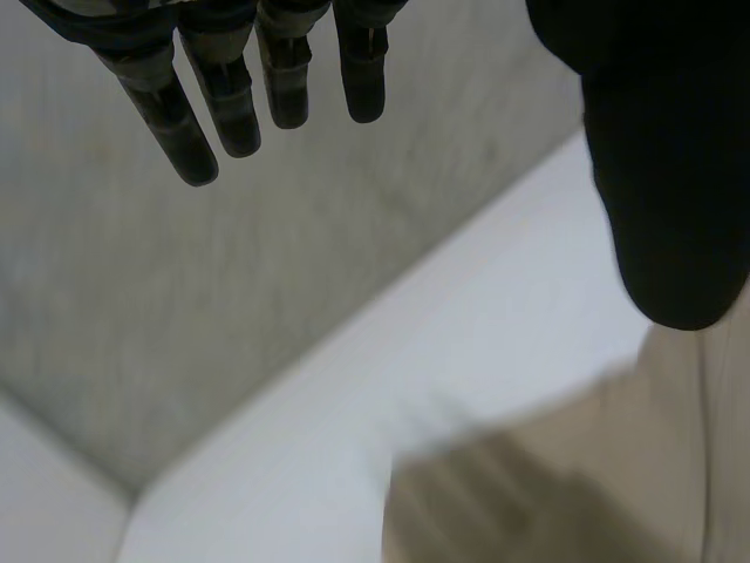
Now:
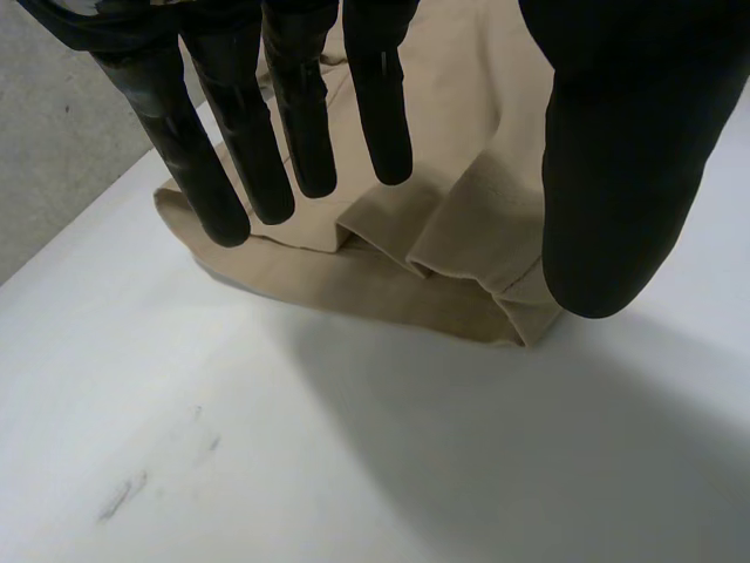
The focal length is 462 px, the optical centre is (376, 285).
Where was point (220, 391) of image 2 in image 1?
out of view
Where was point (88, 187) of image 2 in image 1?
[278, 365]
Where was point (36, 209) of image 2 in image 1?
[236, 383]
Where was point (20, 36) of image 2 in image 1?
[254, 249]
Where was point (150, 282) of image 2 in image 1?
[359, 542]
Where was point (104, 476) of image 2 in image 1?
out of view
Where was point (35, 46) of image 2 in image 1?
[263, 255]
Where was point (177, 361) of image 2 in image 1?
out of view
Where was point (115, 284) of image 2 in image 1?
[318, 521]
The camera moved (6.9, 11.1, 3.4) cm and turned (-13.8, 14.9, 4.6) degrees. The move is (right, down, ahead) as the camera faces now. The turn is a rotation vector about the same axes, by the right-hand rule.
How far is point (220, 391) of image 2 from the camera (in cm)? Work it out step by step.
Same point in image 1: out of view, so can't triangulate
Depth ≈ 20.2 cm
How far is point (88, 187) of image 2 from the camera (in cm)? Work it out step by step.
Same point in image 1: (278, 365)
Lens distortion: small
Without the rotation = (278, 365) rotated by (13.8, -14.9, -4.6) degrees = (147, 268)
Parallax in y = 268 - 187 = 81 px
Pixels from centre = 268 - 285 = -17 px
Depth = (focal length × move down - pixels from centre × move ahead) / parallax = (462 × 11.1 - (-17) × 3.4) / 81 = (5128.2 - (-57.8)) / 81 = 5186 / 81 = 64.0 cm
